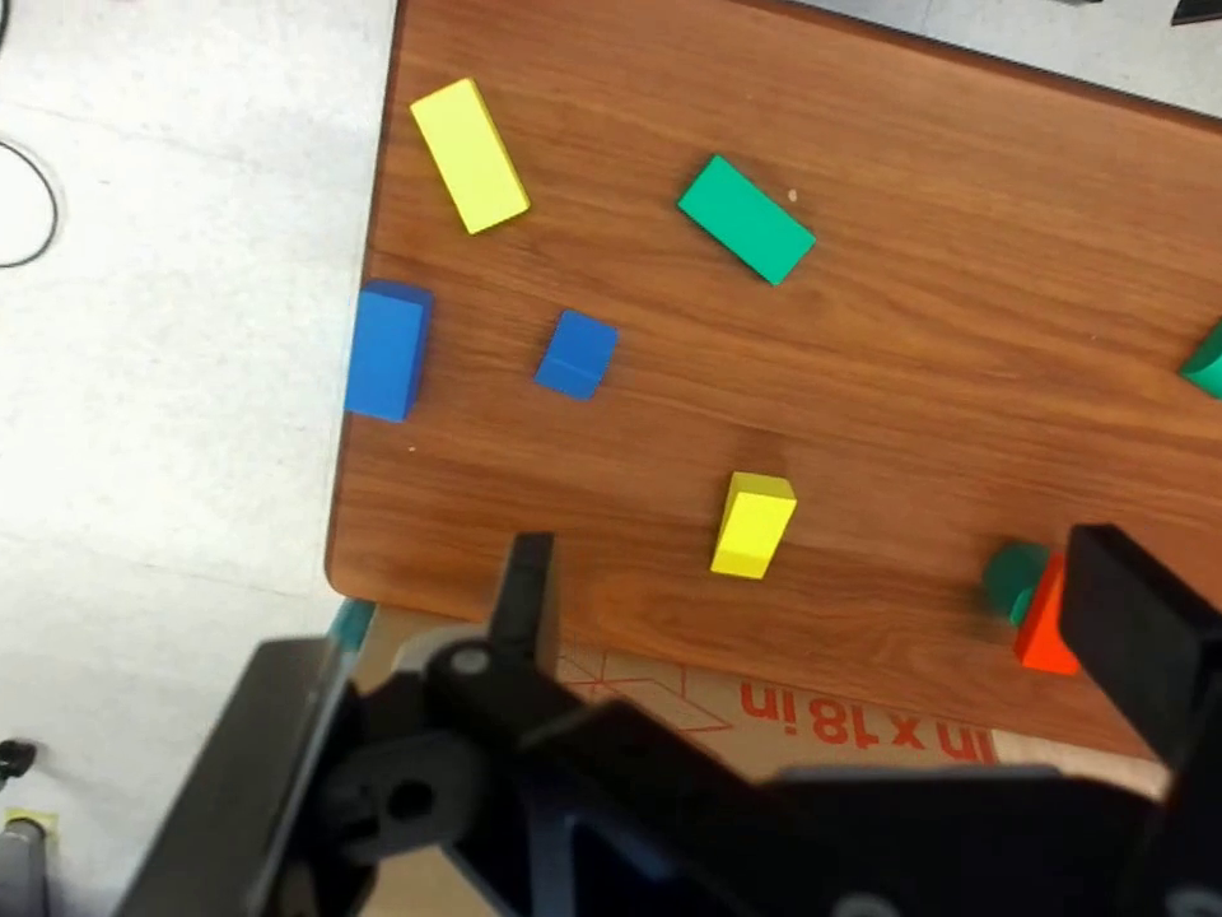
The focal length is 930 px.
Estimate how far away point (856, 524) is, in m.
0.490
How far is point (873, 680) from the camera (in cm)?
52.3
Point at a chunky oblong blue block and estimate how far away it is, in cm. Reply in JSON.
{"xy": [386, 355], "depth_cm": 42.3}
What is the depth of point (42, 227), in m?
1.152
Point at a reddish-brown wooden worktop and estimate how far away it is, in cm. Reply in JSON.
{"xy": [948, 343], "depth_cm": 45.6}
